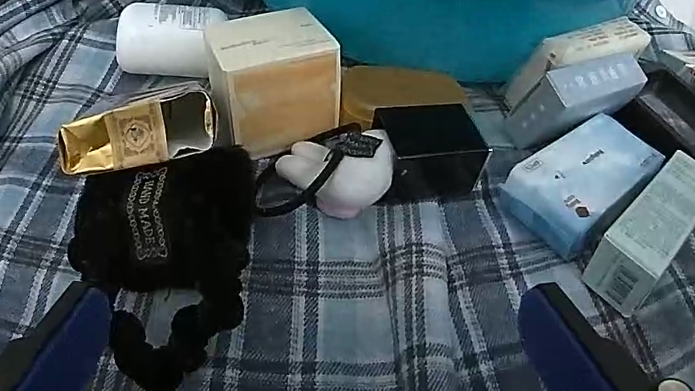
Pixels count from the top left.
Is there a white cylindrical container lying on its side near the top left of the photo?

Yes, a white cylindrical container is lying on its side near the top left.

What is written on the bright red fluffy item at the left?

The fluffy item at the left is black rather than red, and it reads "HAND MADE".

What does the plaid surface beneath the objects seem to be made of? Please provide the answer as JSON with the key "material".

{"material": "fabric"}

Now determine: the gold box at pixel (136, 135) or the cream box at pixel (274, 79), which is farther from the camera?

cream box

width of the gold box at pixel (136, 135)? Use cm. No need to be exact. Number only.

2

